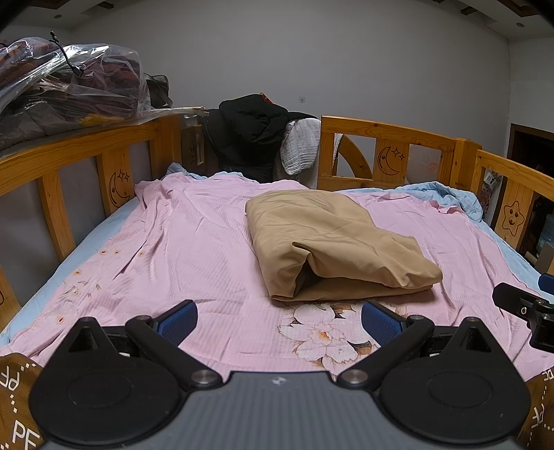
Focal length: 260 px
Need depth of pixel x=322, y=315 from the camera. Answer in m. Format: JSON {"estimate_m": 0.314}
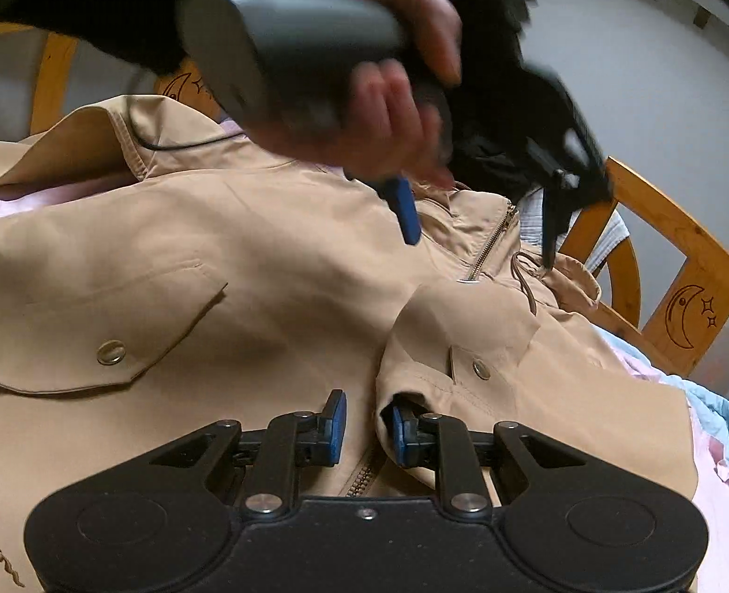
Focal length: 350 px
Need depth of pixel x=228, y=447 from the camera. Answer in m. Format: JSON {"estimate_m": 0.078}
